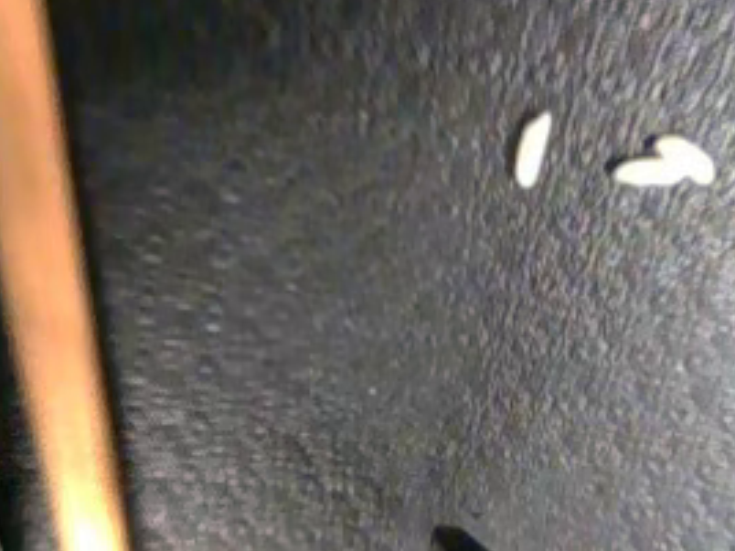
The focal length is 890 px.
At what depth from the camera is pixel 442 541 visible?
0.090m

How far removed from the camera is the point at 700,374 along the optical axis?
102 millimetres

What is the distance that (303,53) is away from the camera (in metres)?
0.077

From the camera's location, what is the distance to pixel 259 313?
0.087 metres

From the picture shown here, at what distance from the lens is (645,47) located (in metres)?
0.083

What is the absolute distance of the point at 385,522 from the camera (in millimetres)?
102

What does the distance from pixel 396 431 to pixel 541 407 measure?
0.016m

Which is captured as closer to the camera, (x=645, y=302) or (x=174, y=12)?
(x=174, y=12)

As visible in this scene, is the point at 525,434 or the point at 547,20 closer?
the point at 547,20

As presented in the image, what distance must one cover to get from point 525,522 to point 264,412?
0.035 meters

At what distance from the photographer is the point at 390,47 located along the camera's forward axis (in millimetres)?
78

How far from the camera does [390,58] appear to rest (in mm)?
79

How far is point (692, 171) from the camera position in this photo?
0.091 metres

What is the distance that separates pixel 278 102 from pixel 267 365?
27 millimetres

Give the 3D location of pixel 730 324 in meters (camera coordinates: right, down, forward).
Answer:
(0.037, 0.005, 0.100)

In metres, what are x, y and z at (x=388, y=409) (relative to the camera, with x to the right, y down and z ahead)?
(0.002, 0.014, 0.095)

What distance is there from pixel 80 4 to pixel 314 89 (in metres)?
0.021

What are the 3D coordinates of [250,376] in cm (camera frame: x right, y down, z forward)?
(-1.2, 1.0, 9.0)
